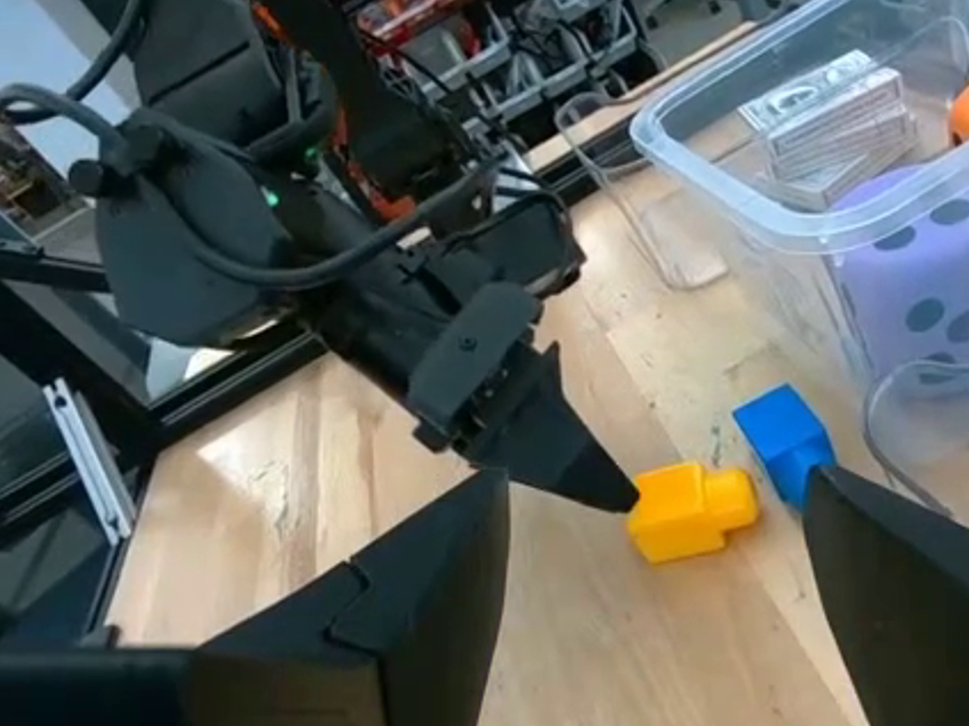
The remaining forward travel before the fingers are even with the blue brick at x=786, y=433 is 210 mm.
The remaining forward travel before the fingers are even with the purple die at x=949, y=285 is 188 mm.
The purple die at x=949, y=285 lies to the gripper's right.
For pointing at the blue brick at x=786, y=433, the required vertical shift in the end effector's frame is down.
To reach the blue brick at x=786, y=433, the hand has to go right.
